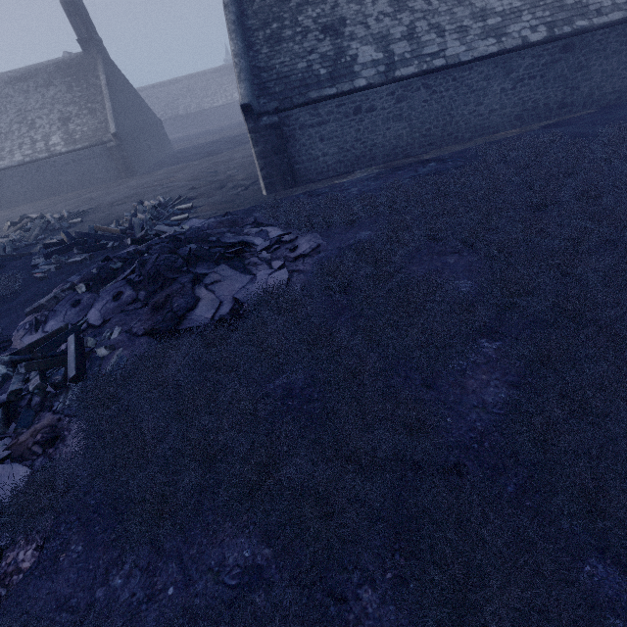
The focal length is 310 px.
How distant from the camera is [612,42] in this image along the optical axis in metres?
12.2

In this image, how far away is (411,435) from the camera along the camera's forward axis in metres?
3.35

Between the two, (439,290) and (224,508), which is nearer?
(224,508)

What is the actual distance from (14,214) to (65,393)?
90.0 feet

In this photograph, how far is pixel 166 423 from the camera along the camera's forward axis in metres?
4.03

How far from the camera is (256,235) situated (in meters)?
9.26

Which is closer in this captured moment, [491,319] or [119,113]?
[491,319]

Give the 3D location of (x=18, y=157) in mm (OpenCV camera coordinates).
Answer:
(-23555, -12461, 25000)

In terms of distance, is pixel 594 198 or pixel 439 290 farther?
pixel 594 198

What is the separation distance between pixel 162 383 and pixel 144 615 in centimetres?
260

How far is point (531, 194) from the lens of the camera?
7.49 meters

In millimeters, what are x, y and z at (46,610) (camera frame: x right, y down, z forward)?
(-2580, 2873, 3029)

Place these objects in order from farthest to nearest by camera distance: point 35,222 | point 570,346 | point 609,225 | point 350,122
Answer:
point 35,222 > point 350,122 > point 609,225 > point 570,346

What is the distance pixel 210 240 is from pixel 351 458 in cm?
708

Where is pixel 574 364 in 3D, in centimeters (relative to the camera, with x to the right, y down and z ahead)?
(292, 57, 350)

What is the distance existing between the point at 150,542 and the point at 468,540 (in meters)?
3.14

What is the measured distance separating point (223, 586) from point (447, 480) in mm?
2297

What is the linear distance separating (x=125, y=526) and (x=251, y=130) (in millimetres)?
12577

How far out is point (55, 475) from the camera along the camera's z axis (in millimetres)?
3965

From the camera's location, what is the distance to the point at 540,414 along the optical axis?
11.1 ft

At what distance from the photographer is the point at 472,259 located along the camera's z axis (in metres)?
6.30

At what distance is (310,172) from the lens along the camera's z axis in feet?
43.8

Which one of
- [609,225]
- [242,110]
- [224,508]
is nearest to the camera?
[224,508]
